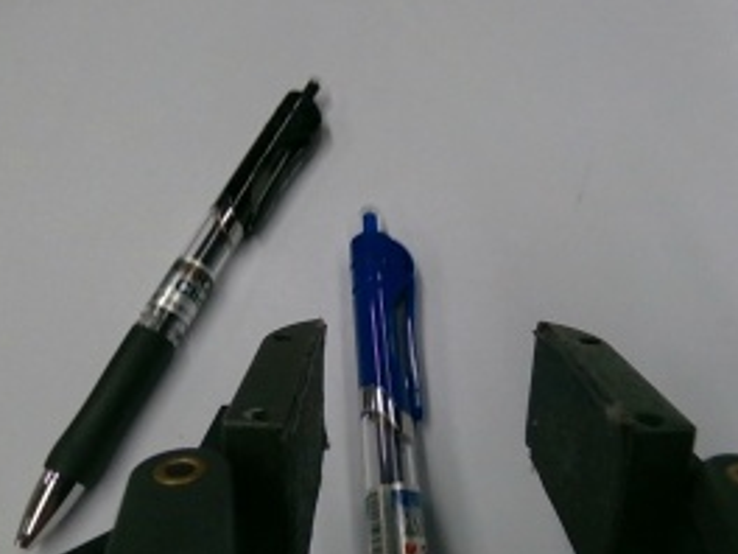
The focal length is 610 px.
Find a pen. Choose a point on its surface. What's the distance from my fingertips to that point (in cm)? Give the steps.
Where the fingertips would meet: at (416, 359), depth ≈ 11.2 cm
Pen: at (79, 457), depth ≈ 13.7 cm
Forward = object depth − fingertip depth = 13.7 − 11.2 = 2.5 cm
Right of the fingertips ≈ -7.4 cm
Down from the fingertips ≈ 2.4 cm
Distance = √(forward² + right² + down²) = √(2.5² + (-7.4)² + 2.4²) = 8.2 cm
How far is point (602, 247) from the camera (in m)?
0.160
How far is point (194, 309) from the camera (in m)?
0.156
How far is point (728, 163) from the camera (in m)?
0.169
